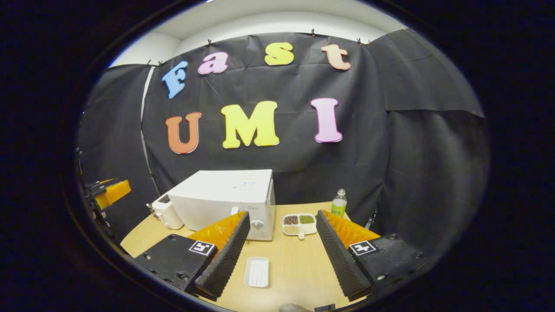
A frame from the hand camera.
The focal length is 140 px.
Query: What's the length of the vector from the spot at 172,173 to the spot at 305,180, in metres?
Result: Best guess: 1.006 m.
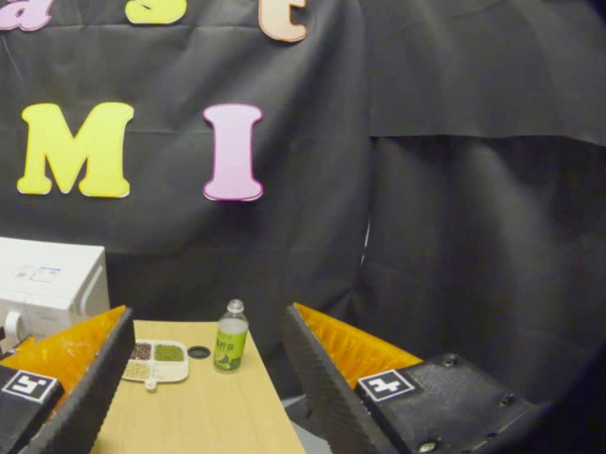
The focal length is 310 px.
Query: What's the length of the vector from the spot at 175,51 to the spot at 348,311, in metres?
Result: Best guess: 1.175 m.
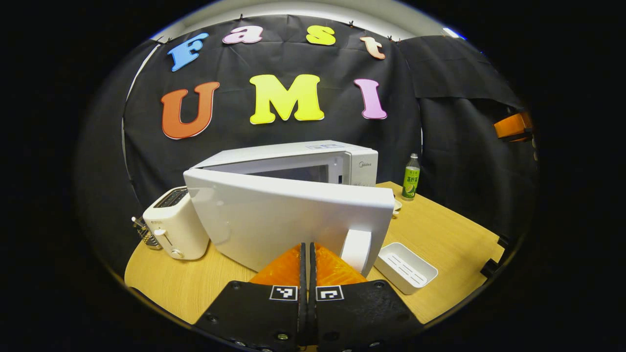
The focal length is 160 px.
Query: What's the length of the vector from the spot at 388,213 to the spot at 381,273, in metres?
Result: Best guess: 0.245 m.
